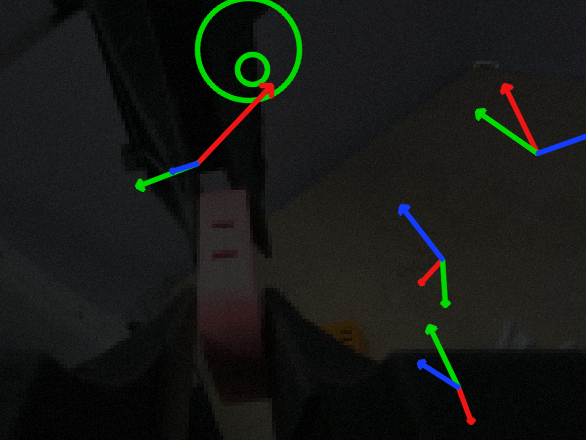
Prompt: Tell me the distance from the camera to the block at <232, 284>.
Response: 4.3 inches.

